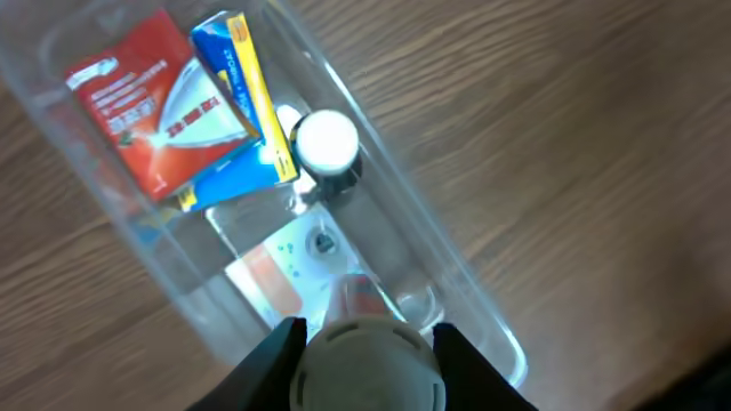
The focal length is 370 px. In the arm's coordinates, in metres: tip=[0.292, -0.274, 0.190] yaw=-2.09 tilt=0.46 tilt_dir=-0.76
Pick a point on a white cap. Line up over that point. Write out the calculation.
White cap: pixel (326, 143)
Where the gripper would land: (363, 337)
Offset right in the image ≈ -0.009 m
Offset up in the image ≈ 0.063 m
Image right, in the arm's axes = (cos(yaw), sin(yaw)) = (cos(-2.09), sin(-2.09)) = (-0.496, -0.868)
Image up, in the arm's axes = (-sin(yaw), cos(yaw)) = (0.868, -0.496)
Move = offset right × image right + offset up × image up = -0.009 × (-0.496, -0.868) + 0.063 × (0.868, -0.496) = (0.059, -0.023) m
Goal = tip + move = (0.292, -0.274) + (0.059, -0.023) = (0.351, -0.297) m
Distance to move = √(0.059² + (-0.023)²) = 0.063 m
Lined up before the move (within 0.02 m)? 0.063 ≥ 0.02, so no
